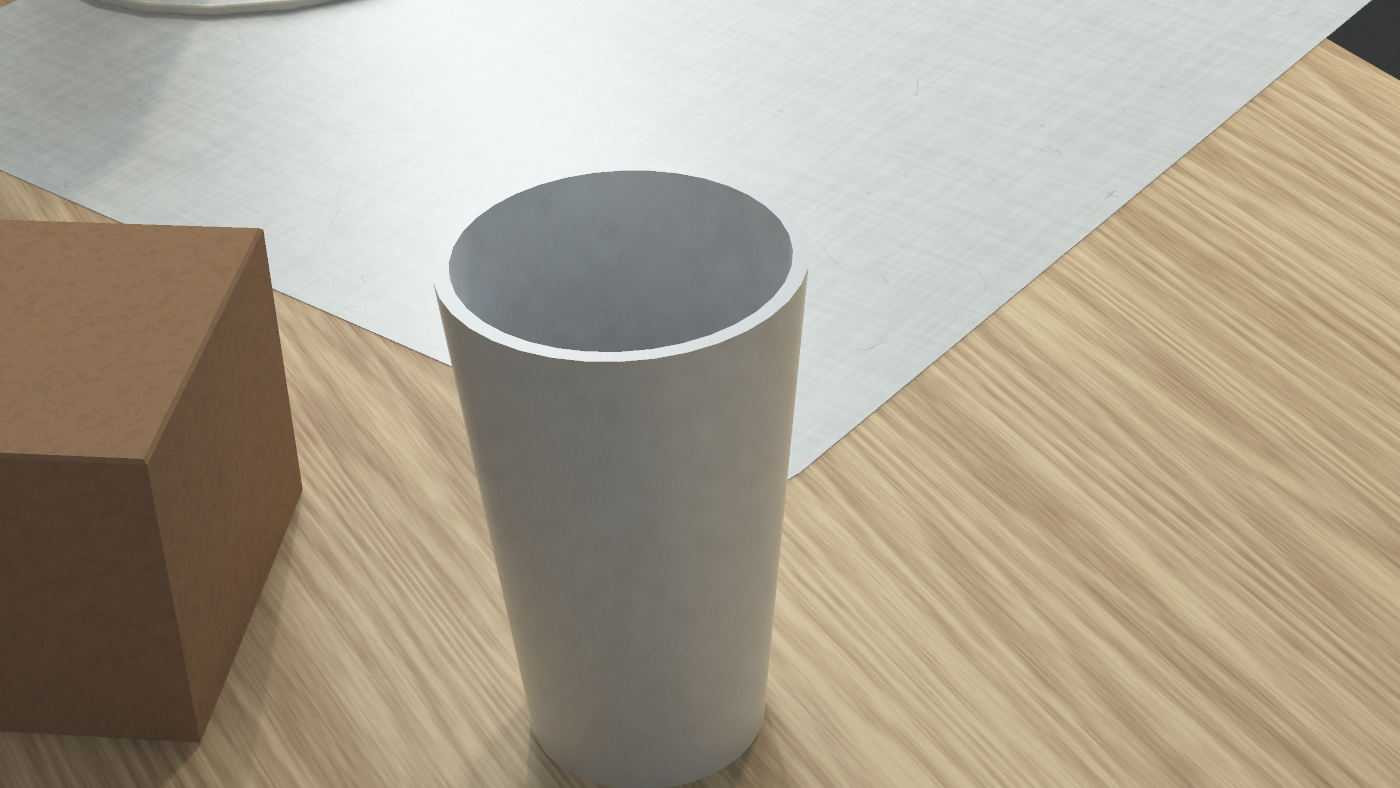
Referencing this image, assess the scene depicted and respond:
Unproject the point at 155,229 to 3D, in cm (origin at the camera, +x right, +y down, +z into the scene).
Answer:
(-11.7, -3.5, 55.3)

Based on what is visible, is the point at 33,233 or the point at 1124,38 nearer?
the point at 33,233

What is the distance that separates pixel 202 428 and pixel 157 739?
6.5 centimetres

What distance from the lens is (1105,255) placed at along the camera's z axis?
666 mm

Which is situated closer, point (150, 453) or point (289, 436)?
point (150, 453)

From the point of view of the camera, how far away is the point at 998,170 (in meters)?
0.70

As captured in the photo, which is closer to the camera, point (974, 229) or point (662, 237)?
point (662, 237)

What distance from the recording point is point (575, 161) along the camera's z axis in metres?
0.72

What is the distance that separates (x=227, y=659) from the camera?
0.54 meters

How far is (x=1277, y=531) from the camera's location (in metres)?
0.57

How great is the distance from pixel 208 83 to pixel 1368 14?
70.1 centimetres

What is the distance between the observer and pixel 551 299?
0.50 metres

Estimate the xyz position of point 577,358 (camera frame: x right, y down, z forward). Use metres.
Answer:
(-0.021, -0.006, 0.440)

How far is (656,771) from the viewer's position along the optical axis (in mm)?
506

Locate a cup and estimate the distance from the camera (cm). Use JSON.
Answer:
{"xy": [631, 450], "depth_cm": 45.2}

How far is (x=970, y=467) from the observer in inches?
23.34

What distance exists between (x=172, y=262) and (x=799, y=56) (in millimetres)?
271

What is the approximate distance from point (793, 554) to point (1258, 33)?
0.28 m
